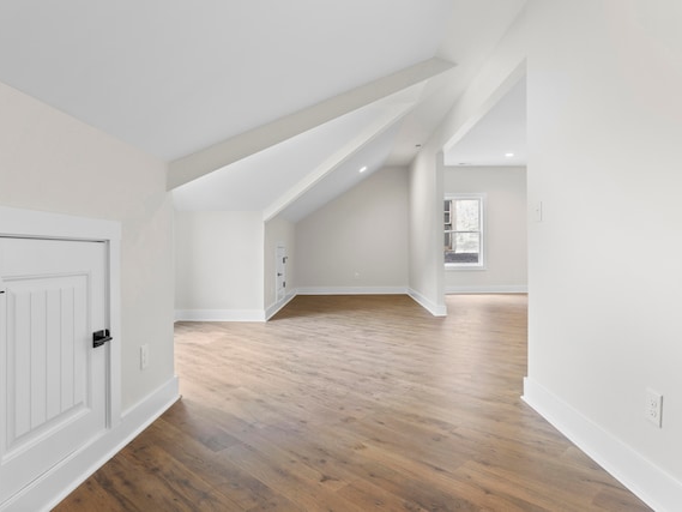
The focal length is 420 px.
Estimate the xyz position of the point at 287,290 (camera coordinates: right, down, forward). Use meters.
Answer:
(-0.95, 0.62, 7.59)

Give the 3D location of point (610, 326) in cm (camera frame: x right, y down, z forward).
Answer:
(111, 29, 171)

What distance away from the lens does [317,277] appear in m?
8.79

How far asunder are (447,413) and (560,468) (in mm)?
684

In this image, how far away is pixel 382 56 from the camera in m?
2.57

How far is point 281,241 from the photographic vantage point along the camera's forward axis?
21.6 feet

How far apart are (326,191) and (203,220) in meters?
2.33

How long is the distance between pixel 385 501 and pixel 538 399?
4.09ft

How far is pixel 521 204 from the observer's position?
8.51 meters

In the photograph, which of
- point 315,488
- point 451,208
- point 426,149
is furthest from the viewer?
point 451,208

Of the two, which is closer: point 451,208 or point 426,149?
point 426,149

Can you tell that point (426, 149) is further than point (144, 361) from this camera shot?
Yes

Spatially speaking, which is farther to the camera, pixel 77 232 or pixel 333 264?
pixel 333 264

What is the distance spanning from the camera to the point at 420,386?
2.80m

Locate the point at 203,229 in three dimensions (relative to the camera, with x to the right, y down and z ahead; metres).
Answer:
(-1.66, -0.32, 5.18)

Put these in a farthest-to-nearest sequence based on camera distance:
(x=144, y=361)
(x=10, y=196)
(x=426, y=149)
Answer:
(x=426, y=149)
(x=144, y=361)
(x=10, y=196)

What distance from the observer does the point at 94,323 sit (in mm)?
1828

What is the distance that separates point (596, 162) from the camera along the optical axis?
1.79 meters

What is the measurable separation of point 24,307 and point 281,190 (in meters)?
3.63

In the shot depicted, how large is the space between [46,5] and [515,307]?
6513 millimetres

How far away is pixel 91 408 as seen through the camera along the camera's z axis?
1.82 metres

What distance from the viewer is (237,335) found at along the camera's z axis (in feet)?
14.7

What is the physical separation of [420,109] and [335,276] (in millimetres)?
4690
